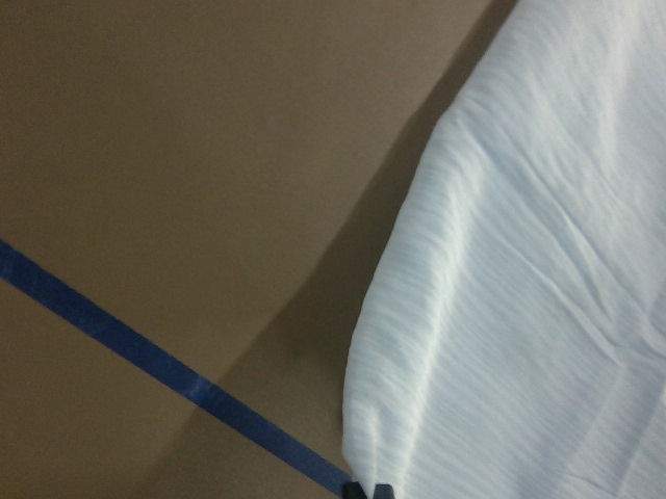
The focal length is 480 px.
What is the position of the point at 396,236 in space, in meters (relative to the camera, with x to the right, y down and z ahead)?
(0.025, -0.006, 0.193)

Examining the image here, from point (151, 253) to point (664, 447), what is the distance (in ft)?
0.95

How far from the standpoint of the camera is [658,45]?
240 millimetres

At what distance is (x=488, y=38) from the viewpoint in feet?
0.68

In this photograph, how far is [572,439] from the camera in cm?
24.0

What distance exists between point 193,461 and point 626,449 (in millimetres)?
223

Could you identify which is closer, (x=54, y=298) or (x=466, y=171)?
(x=54, y=298)

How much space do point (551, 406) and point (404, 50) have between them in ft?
0.58

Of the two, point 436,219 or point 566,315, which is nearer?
point 436,219

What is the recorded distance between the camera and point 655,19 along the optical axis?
0.24 meters

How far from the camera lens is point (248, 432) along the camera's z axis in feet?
0.62

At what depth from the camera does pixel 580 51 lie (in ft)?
0.73

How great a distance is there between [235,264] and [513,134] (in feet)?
0.42

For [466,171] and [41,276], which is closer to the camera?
[41,276]

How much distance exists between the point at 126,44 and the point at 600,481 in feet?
0.96

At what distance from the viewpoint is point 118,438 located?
0.560 ft

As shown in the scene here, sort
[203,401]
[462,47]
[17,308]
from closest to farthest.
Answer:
[17,308]
[203,401]
[462,47]

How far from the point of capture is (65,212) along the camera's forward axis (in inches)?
6.23

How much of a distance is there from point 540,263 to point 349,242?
9.0 cm

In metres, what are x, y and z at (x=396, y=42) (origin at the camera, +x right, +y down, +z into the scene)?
(0.025, -0.084, 0.192)

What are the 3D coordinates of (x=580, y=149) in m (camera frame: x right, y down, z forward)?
(0.116, -0.049, 0.228)

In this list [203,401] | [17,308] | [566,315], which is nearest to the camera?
[17,308]

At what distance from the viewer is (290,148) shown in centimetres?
18.2
